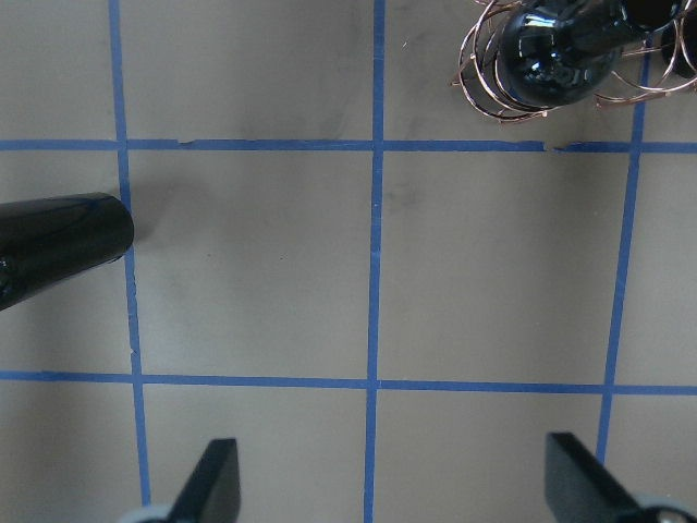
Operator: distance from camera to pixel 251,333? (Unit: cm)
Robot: Depth: 51.2 centimetres.
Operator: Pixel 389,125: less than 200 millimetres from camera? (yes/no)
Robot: No.
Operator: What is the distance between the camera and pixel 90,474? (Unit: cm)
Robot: Roughly 55.1 centimetres from the viewpoint.
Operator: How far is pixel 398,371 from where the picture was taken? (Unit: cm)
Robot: Pixel 398,371 sits about 51.4 centimetres away.
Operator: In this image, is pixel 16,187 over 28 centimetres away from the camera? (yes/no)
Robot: Yes.
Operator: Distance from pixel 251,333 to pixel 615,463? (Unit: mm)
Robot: It comes to 403 millimetres.
